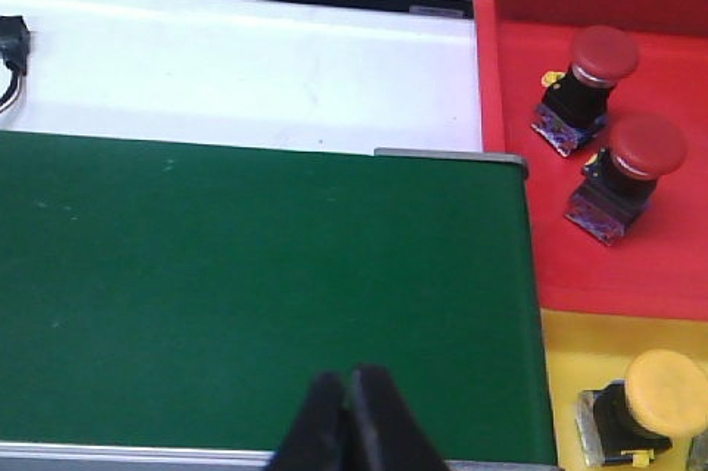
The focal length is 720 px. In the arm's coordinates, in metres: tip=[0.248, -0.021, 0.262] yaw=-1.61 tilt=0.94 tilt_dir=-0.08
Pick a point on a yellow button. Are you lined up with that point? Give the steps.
Yellow button: pixel (668, 392)
Going straight down, the gripper lands: below the picture
Gap right in the picture ≈ 0.136 m
Gap up in the picture ≈ 0.069 m
Picture right, in the arm's axes = (cos(yaw), sin(yaw)) = (cos(-1.61), sin(-1.61)) = (-0.039, -0.999)
Picture up, in the arm's axes = (-sin(yaw), cos(yaw)) = (0.999, -0.039)
Move = gap right × picture right + gap up × picture up = 0.136 × (-0.039, -0.999) + 0.069 × (0.999, -0.039) = (0.064, -0.139) m
Target = tip + move = (0.248, -0.021) + (0.064, -0.139) = (0.312, -0.160) m
Length of the move = √(0.064² + (-0.139)²) = 0.153 m
Lined up (within 0.02 m)? 0.153 ≥ 0.02, so no
